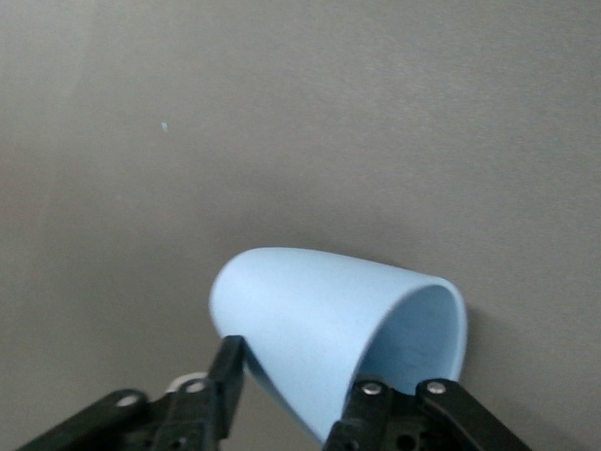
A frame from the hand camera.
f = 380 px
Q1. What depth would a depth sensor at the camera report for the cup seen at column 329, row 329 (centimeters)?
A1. 12.4 cm

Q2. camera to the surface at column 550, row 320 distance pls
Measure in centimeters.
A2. 16.2 cm

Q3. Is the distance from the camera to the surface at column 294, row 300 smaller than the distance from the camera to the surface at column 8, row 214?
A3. yep

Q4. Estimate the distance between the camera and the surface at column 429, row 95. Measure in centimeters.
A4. 19.1 cm

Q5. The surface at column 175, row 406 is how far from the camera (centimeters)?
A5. 10.8 cm

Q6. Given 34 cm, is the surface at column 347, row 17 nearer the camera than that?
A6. yep

